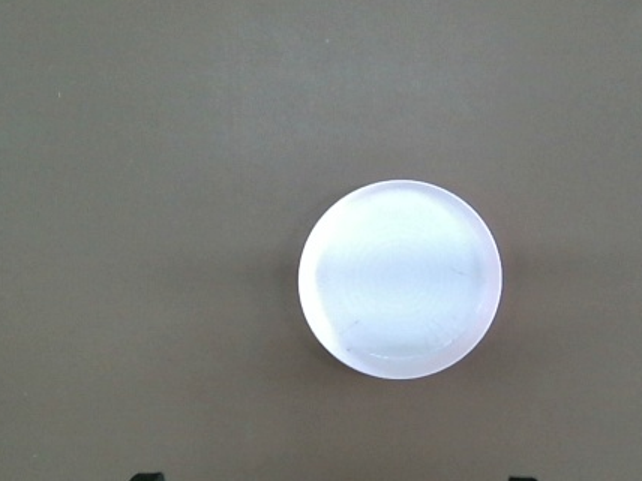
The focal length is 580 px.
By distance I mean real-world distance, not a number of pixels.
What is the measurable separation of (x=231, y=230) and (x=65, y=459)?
0.950 ft

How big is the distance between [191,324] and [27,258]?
6.35 inches

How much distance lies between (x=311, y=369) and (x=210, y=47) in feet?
1.003

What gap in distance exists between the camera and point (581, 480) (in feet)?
1.803

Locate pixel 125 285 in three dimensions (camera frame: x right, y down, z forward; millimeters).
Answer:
(-182, 43, 562)

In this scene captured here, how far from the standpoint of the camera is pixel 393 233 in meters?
0.532

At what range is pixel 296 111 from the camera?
528 millimetres

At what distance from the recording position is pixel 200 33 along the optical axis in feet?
1.726

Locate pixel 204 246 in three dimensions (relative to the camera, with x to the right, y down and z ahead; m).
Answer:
(-0.106, 0.007, 0.551)

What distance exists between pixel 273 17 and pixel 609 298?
1.309 feet

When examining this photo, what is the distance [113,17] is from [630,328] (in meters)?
0.549

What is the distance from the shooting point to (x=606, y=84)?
1.645 feet

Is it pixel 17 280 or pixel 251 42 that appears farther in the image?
pixel 17 280

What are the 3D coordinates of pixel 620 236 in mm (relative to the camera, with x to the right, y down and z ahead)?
(279, -5, 516)

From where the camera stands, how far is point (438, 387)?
549 mm

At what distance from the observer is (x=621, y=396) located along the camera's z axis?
0.535m

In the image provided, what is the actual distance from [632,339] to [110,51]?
1.793ft

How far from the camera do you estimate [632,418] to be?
537 millimetres

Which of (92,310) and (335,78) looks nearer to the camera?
(335,78)

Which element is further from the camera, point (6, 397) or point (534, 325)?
point (6, 397)

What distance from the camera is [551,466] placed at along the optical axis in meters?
0.550
